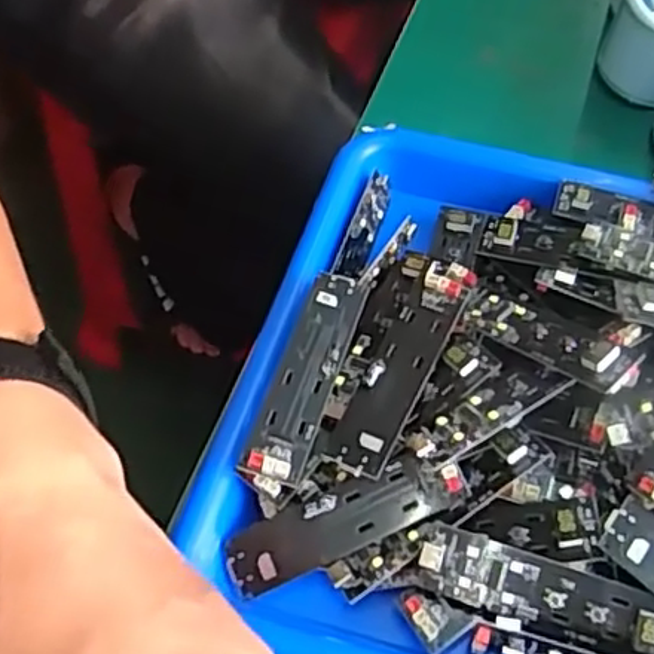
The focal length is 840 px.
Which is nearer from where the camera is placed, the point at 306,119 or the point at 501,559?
the point at 501,559

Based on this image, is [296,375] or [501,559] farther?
[296,375]

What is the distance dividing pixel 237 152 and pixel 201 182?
0.06 metres

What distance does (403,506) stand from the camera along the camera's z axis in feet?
1.05

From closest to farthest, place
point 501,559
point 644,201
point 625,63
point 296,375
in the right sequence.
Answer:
1. point 501,559
2. point 296,375
3. point 644,201
4. point 625,63

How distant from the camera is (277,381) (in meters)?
0.34

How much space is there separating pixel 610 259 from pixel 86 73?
1.554 feet

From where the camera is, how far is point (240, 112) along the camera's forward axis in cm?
62.4

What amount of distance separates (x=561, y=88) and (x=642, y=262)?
0.30 m

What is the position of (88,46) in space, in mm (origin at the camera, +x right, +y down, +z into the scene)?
(-185, -218, 653)

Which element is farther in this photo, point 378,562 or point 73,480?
point 378,562

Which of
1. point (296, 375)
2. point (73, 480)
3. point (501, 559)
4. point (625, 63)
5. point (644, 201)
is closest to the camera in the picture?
point (73, 480)

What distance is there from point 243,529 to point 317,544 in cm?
2.9

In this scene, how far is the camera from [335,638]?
0.984ft

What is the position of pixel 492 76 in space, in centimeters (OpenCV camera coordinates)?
(13.1, -19.8, 64.4)

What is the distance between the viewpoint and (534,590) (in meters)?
0.30

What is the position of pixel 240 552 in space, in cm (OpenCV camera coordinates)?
(-3.2, 8.3, 32.8)

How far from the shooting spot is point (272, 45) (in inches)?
24.59

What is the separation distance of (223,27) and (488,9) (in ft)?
0.67

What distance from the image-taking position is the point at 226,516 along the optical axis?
333 millimetres

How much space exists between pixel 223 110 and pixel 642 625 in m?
0.47

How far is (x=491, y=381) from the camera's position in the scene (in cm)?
33.4

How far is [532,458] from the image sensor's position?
1.048 ft
